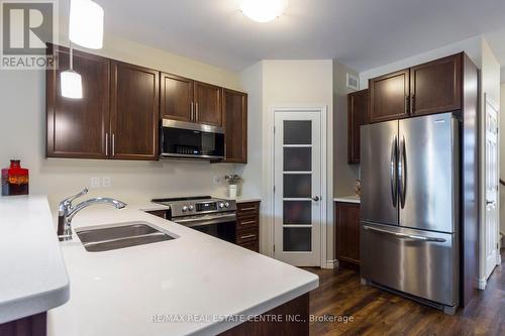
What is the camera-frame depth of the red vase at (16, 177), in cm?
220.5
